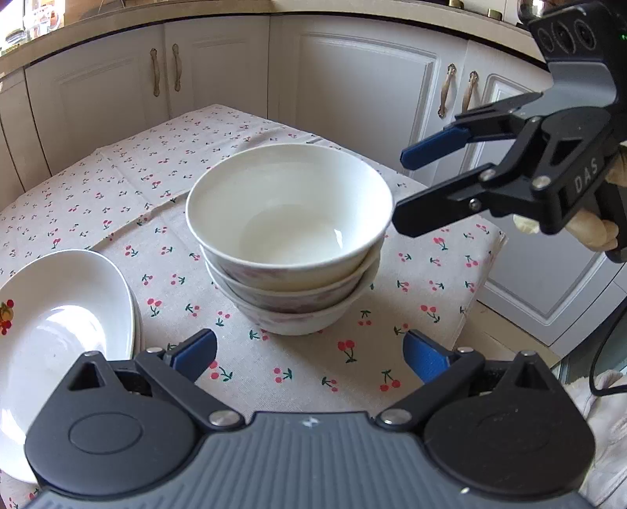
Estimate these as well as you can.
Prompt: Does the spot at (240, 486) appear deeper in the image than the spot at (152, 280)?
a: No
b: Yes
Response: a

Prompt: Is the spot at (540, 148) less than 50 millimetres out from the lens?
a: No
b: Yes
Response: a

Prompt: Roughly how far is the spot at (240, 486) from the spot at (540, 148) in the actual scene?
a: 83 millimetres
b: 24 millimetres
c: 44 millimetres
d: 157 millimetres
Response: d

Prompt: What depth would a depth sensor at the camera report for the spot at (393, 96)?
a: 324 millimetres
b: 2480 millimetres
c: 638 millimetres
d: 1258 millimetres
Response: c

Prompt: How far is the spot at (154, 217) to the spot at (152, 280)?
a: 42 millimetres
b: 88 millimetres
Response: b

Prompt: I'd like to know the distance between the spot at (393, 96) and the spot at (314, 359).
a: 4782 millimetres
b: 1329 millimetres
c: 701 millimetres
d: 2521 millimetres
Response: c

